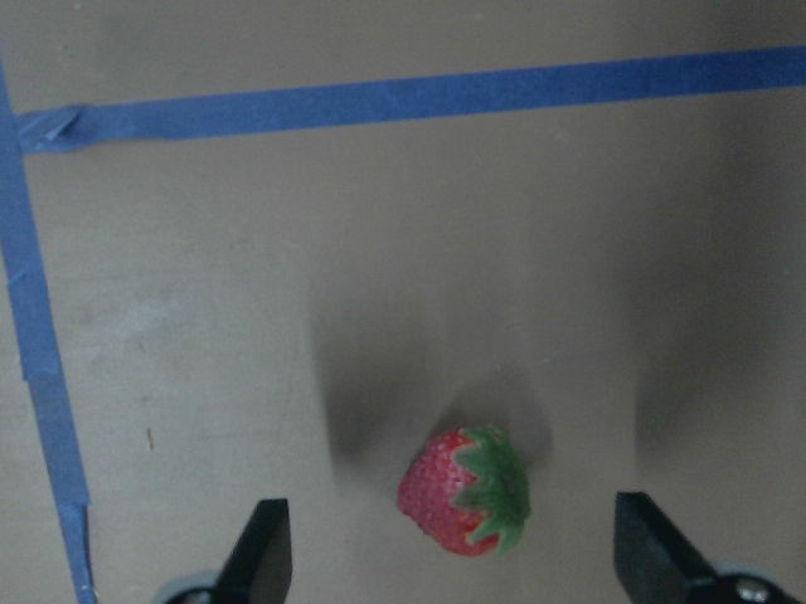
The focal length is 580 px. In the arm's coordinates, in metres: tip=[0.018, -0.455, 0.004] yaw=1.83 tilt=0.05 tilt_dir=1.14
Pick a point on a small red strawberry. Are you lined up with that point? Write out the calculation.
Small red strawberry: pixel (462, 491)
Where the gripper would land: (449, 514)
Gap right in the image ≈ 0.002 m
Gap up in the image ≈ 0.014 m
Image right, in the arm's axes = (cos(yaw), sin(yaw)) = (cos(1.83), sin(1.83)) = (-0.256, 0.967)
Image up, in the arm's axes = (-sin(yaw), cos(yaw)) = (-0.967, -0.256)
Move = gap right × image right + gap up × image up = 0.002 × (-0.256, 0.967) + 0.014 × (-0.967, -0.256) = (-0.014, -0.002) m
Goal = tip + move = (0.018, -0.455) + (-0.014, -0.002) = (0.004, -0.457) m
Length of the move = √((-0.014)² + (-0.002)²) = 0.014 m
Lined up (within 0.02 m)? 0.014 < 0.02, so yes
